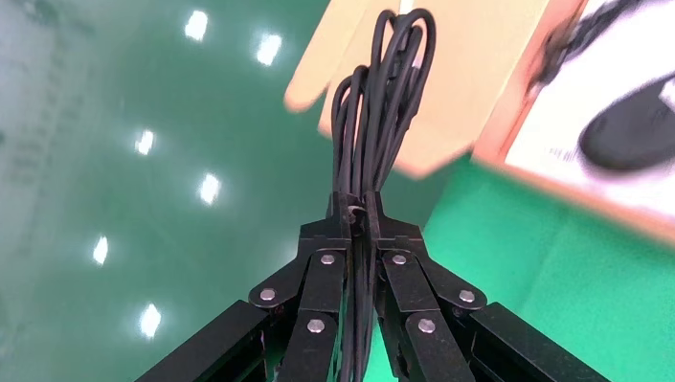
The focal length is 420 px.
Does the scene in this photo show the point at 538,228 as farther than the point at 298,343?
Yes

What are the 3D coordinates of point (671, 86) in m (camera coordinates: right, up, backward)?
(0.262, 0.082, -0.327)

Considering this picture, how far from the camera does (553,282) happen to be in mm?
349

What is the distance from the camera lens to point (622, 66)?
352 mm

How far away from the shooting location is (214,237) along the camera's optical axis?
1.846ft

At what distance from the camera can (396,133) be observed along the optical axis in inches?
6.67

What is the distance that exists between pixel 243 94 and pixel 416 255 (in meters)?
0.516

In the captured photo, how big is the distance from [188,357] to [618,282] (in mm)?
347

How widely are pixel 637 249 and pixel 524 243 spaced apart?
3.22 inches

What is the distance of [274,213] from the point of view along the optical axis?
51.9 centimetres

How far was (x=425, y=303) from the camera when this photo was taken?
10.2cm

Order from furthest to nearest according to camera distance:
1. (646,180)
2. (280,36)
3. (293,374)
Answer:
(280,36)
(646,180)
(293,374)

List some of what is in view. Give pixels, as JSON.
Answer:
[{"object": "data cable", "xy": [386, 106]}]

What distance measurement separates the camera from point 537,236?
0.363m

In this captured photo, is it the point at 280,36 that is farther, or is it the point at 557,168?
the point at 280,36

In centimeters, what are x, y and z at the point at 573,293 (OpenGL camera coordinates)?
(19.3, -8.4, -33.8)

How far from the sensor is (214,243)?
1.841 ft

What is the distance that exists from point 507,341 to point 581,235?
303 millimetres
